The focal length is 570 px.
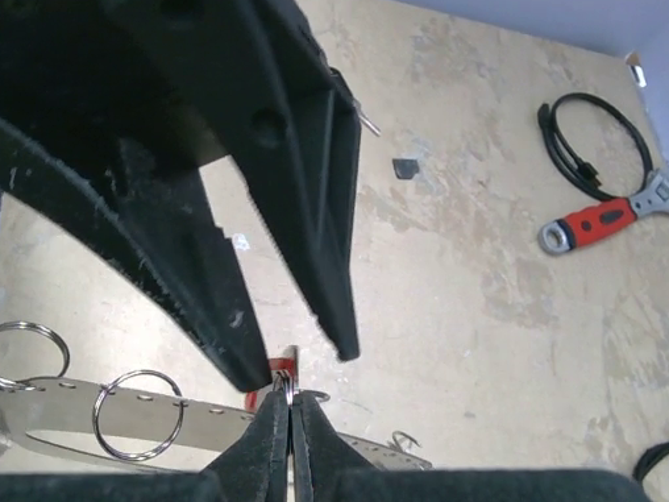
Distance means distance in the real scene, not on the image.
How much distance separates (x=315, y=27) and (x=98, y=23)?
1.735 feet

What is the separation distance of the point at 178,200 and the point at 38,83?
54 mm

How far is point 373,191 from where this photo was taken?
1.766 ft

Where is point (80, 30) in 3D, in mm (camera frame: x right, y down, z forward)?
(-54, -46, 119)

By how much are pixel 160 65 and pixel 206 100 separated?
0.041 feet

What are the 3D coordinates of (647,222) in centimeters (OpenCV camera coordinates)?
(34.8, -3.2, 66.0)

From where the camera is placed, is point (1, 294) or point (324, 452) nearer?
point (324, 452)

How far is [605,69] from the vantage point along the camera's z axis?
0.772m

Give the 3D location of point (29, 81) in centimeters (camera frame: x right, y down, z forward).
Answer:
(-6.9, -3.9, 12.7)

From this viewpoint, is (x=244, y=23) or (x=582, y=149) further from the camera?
(x=582, y=149)

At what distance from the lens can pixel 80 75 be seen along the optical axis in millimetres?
131

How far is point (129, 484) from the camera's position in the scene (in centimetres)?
3.4

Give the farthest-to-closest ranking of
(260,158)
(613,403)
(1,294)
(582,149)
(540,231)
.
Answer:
(582,149) > (540,231) > (613,403) > (1,294) > (260,158)

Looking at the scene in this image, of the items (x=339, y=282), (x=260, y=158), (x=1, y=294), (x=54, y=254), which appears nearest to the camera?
(x=260, y=158)

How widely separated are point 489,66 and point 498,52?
3.5 centimetres

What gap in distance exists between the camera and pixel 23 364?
14.35 inches

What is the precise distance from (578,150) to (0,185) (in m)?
0.656

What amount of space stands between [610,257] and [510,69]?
0.821ft

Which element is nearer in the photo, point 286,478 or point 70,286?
point 286,478

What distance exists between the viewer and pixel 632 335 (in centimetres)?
57.4

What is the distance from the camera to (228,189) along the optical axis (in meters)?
0.484

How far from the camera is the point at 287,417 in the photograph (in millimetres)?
119

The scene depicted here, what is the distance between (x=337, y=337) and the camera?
0.539ft
